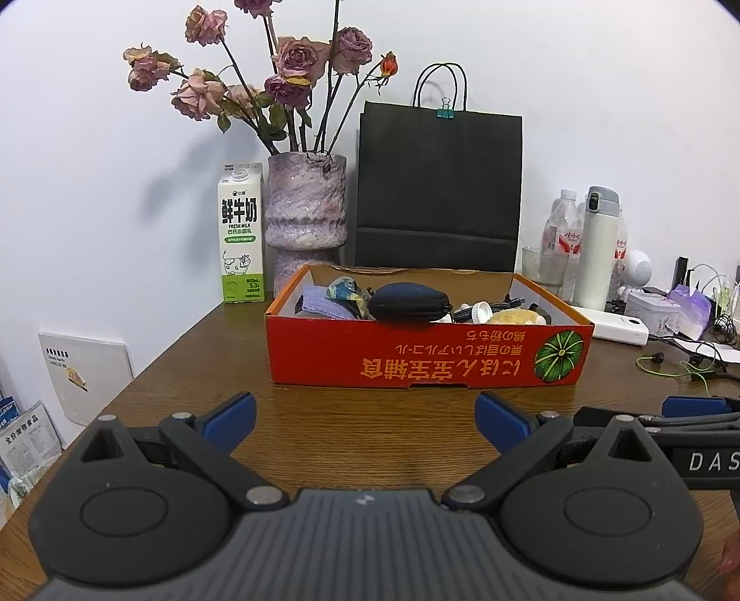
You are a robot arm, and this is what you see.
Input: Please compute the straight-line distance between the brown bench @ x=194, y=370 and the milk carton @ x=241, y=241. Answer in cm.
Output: about 26.2 centimeters
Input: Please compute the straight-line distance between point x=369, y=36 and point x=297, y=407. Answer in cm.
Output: about 63.9 centimeters
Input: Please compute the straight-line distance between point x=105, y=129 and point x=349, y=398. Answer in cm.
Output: about 81.4 centimeters
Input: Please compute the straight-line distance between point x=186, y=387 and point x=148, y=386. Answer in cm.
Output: about 4.5 centimeters
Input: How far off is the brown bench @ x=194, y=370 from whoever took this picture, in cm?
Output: about 34.2 centimeters
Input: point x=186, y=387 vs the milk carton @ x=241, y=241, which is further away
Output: the milk carton @ x=241, y=241
